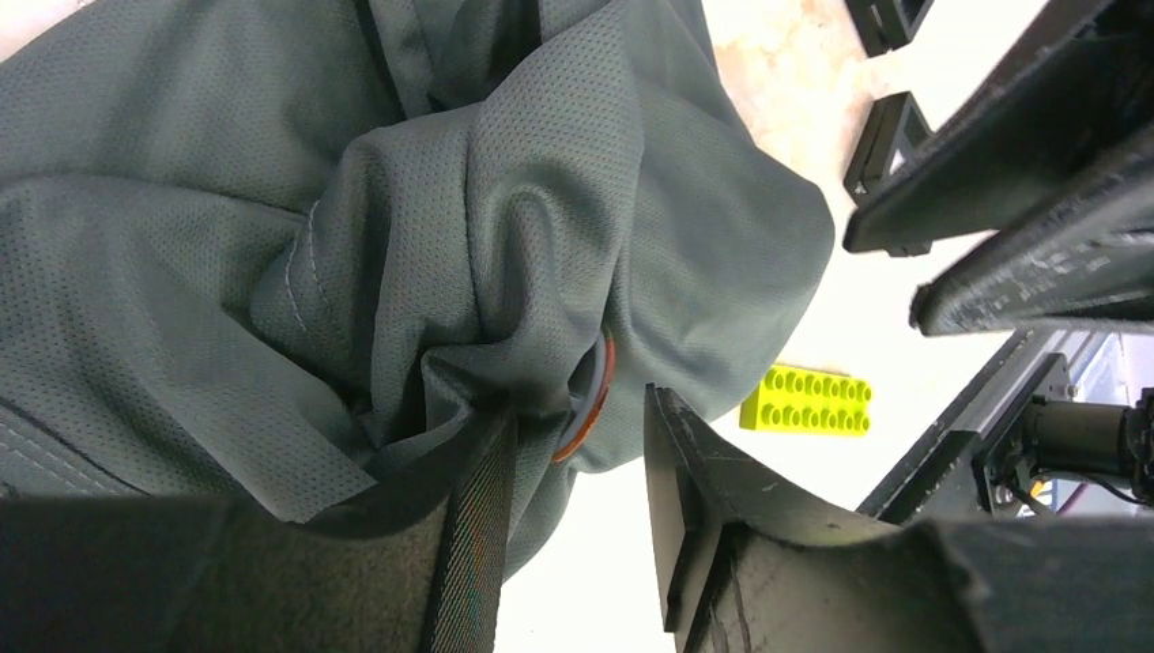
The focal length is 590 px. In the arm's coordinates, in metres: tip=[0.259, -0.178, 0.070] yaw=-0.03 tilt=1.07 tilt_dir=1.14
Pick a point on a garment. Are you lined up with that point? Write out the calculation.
Garment: at (350, 197)
Going straight down, the gripper lands at: (586, 402)
Error right in the image ≈ -0.060 m
Error up in the image ≈ 0.041 m
Image right, in the arm's axes = (cos(yaw), sin(yaw)) = (cos(-0.03), sin(-0.03)) = (1.000, -0.030)
Image up, in the arm's axes = (-sin(yaw), cos(yaw)) = (0.030, 1.000)
Move = error right * image right + error up * image up = -0.060 * (1.000, -0.030) + 0.041 * (0.030, 1.000) = (-0.059, 0.043) m
Target = tip + move = (0.259, -0.178) + (-0.059, 0.043) = (0.200, -0.135) m
Distance to move = sqrt((-0.059)^2 + 0.043^2) = 0.073 m
Lined up (within 0.02 m)? 0.073 >= 0.02, so no
